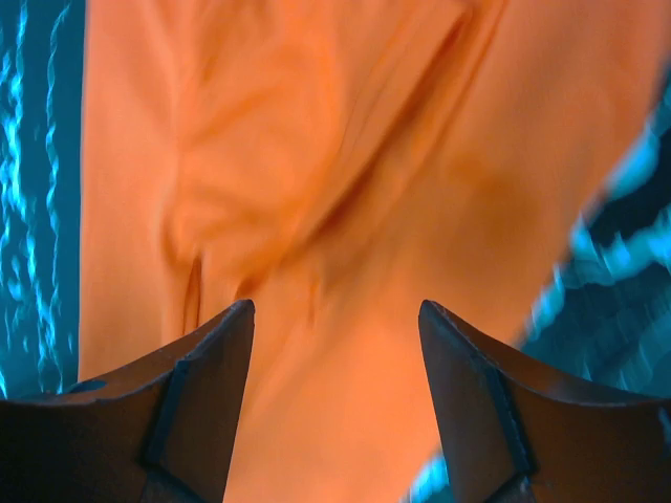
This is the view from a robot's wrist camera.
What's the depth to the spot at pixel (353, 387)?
20.4 centimeters.
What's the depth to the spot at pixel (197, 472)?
9.2 centimeters.
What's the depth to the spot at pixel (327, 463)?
22.1 centimeters.
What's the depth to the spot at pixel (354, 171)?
17.3 centimeters.
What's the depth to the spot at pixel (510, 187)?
15.6 centimeters.
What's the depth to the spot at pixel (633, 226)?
14.5 centimeters.
